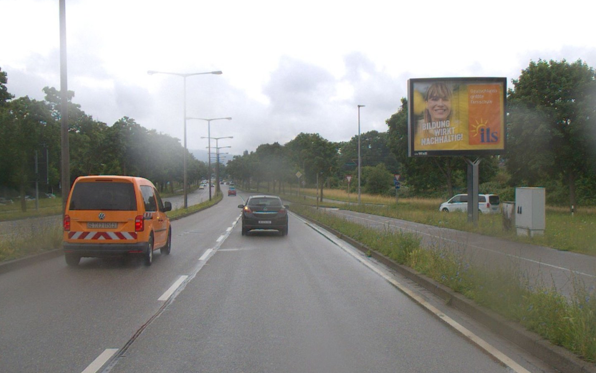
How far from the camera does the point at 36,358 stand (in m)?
6.11

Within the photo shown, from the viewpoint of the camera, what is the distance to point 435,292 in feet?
34.3

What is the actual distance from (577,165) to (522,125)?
35.4 ft

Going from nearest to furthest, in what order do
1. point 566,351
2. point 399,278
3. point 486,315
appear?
point 566,351 < point 486,315 < point 399,278

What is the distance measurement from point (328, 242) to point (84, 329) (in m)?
13.5

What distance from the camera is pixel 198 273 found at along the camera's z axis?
12.4 meters

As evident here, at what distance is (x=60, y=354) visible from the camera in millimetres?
6271

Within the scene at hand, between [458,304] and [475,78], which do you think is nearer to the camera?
[458,304]

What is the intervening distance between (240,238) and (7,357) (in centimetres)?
1605

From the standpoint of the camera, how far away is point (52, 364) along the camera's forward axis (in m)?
5.94

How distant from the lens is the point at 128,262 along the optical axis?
1249 centimetres

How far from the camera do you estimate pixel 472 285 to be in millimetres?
9665

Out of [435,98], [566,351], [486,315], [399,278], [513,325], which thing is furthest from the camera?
[435,98]

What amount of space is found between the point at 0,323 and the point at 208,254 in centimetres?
875

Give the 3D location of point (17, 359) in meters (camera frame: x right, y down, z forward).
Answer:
(-2.53, 1.48, 6.03)

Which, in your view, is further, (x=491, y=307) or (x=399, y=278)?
(x=399, y=278)

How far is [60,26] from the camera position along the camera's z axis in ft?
62.4

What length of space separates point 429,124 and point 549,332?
64.2 ft

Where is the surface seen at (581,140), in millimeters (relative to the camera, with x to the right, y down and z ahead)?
(21414, -3282, 51317)

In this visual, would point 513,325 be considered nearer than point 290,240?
Yes

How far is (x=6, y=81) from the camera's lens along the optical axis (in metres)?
42.2

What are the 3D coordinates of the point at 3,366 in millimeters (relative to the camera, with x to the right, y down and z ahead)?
(-2565, 1496, 5829)

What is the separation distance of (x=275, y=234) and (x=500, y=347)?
56.2 ft
